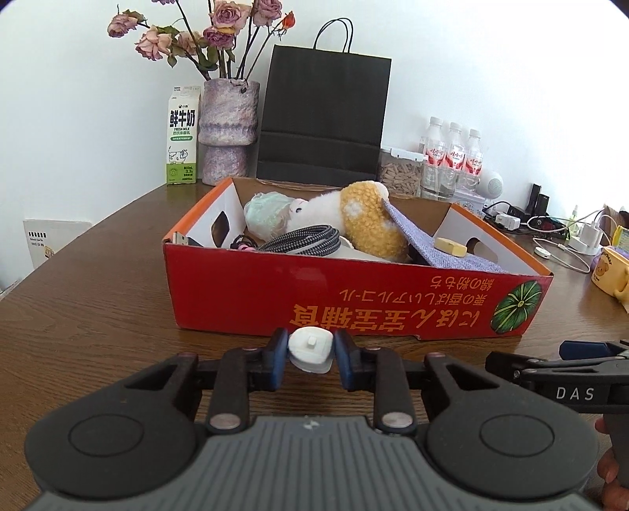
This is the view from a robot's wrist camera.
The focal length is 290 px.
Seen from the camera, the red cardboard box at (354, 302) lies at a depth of 196mm.
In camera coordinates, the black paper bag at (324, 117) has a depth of 551mm.
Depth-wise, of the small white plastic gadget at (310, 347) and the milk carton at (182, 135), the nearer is the small white plastic gadget.
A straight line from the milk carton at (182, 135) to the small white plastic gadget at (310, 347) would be 610mm long.
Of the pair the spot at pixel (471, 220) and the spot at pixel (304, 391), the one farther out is the spot at pixel (471, 220).
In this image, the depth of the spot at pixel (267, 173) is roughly 595mm.
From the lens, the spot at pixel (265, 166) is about 589mm away.
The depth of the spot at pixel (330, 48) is 557mm.
